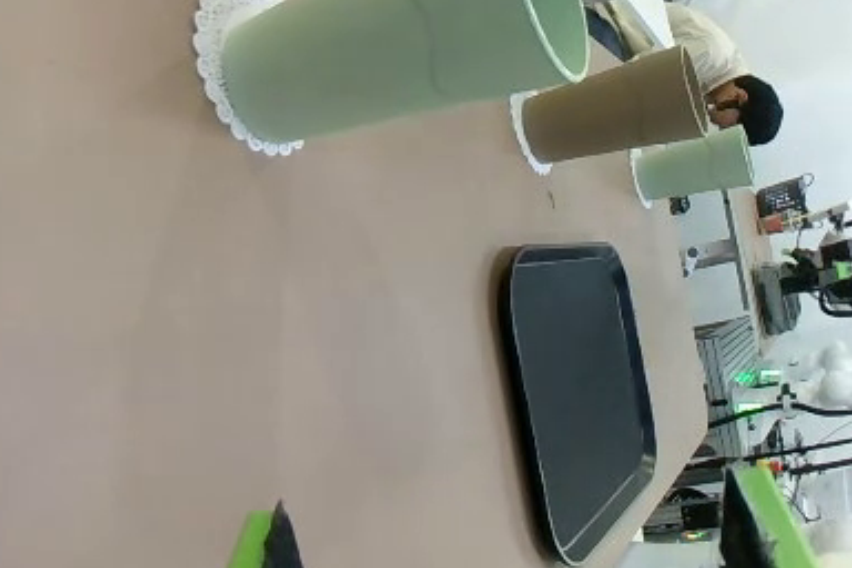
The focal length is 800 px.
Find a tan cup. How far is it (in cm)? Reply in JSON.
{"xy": [640, 103], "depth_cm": 68.6}
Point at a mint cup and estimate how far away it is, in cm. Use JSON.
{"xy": [469, 14], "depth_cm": 30.7}
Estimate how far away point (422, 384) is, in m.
0.477
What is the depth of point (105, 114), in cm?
29.1
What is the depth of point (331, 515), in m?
0.368
